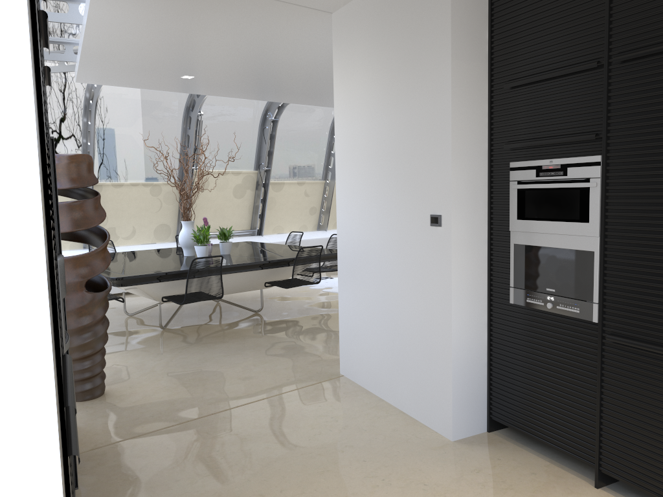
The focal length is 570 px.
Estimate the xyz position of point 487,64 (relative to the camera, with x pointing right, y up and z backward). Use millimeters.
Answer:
(914, 1077, -3358)

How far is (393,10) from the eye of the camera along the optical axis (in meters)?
3.73

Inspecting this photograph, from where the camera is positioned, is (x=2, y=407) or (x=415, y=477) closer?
(x=2, y=407)

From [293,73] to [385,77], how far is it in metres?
3.10

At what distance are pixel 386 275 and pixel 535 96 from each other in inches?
61.0

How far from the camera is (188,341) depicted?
5.96 metres

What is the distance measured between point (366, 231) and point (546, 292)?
4.96ft

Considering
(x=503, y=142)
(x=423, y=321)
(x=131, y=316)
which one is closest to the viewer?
(x=503, y=142)

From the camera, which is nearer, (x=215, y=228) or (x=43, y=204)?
(x=43, y=204)

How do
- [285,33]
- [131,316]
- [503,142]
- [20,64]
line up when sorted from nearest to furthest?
[20,64], [503,142], [285,33], [131,316]

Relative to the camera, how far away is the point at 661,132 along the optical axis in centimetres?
247

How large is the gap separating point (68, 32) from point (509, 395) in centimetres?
563

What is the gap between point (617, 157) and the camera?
8.75 ft

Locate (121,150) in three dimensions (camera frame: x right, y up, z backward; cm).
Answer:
(-320, 150, -876)

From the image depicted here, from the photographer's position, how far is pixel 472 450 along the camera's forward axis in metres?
3.33

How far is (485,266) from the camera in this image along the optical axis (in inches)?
137

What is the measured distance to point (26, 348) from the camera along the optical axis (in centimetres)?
103

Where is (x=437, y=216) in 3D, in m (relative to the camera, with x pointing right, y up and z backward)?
(0.63, 0.19, -3.43)

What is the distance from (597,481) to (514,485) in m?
0.40

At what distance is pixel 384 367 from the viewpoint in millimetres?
4129

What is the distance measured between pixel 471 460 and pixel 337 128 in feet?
8.64

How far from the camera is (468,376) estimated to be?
347 centimetres

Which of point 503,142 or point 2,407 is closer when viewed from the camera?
point 2,407
